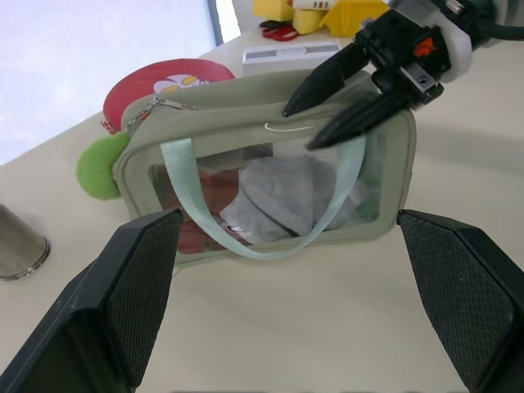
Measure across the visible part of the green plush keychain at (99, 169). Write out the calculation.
Physical size ≈ 4.8 cm
Edges: (95, 197), (105, 136)
Size in pixels = √((105 − 95)² + (197 − 136)²) = 62 px
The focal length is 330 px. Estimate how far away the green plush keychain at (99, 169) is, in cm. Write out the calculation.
Distance from the camera = focal length × physical size ÷ size in pixels = 330 × 4.8 ÷ 62 = 25.5 cm
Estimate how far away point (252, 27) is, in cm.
86.8
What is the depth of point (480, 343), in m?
0.063
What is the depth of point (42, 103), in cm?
71.4
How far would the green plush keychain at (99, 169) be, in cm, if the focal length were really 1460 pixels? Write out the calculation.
Distance from the camera = focal length × physical size ÷ size in pixels = 1460 × 4.8 ÷ 62 = 113.0 cm
